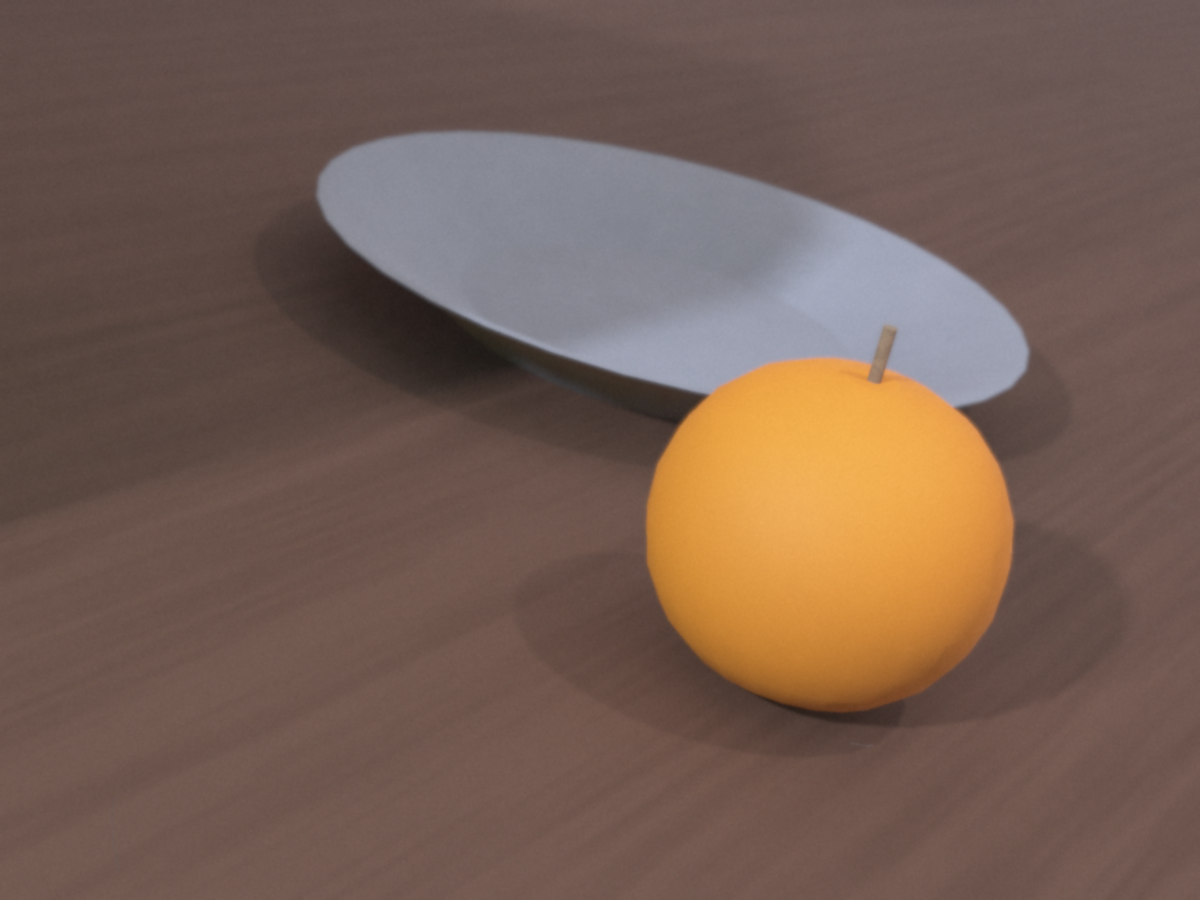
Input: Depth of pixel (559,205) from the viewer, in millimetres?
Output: 571 mm
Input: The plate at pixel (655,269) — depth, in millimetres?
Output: 559 mm
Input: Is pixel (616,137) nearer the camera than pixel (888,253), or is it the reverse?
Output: Pixel (888,253)
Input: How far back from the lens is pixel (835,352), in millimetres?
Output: 530 mm
